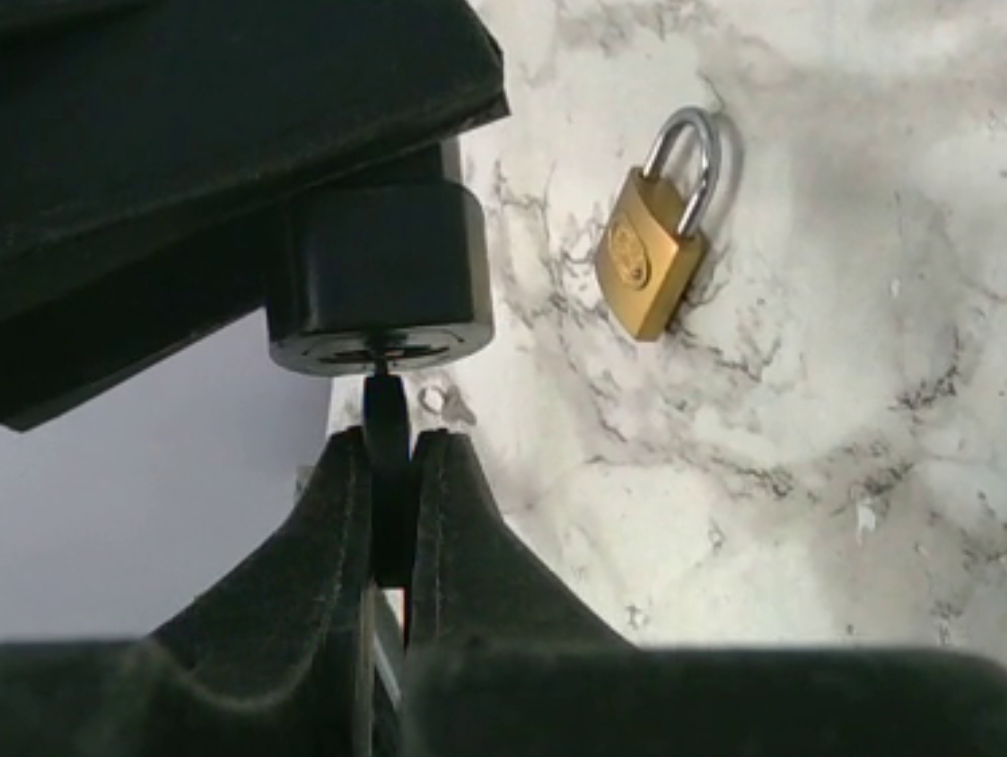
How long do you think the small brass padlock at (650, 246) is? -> I'd say 5.8 cm.
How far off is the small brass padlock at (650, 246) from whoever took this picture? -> About 26.9 cm.
